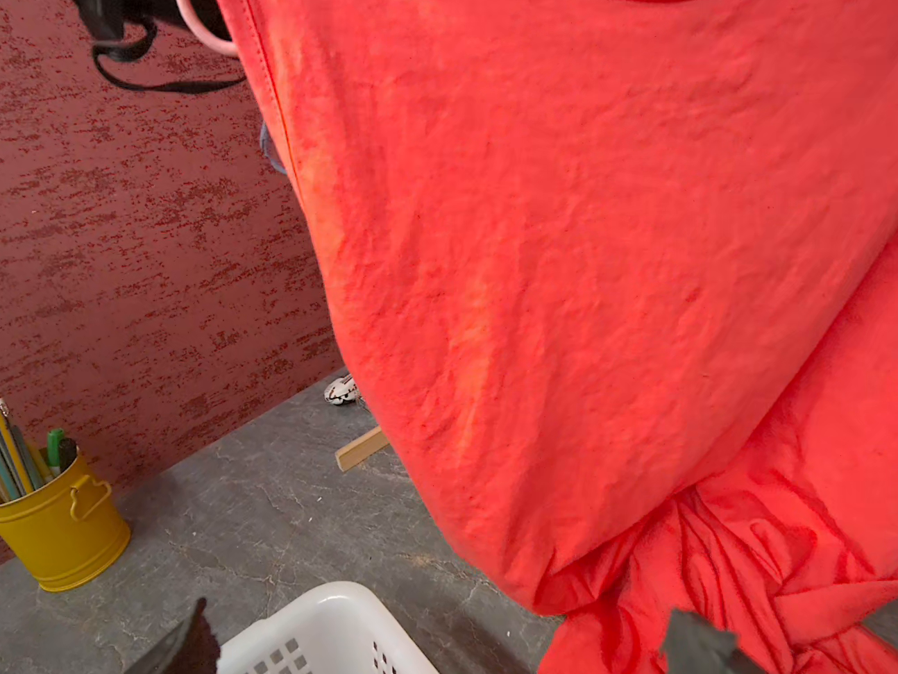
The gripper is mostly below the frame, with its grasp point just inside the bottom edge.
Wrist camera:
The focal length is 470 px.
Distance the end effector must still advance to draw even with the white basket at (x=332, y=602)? 15.0 cm
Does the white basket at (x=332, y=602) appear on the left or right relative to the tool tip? Left
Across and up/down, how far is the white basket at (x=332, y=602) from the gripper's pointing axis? Left by 6.9 cm and down by 17.1 cm
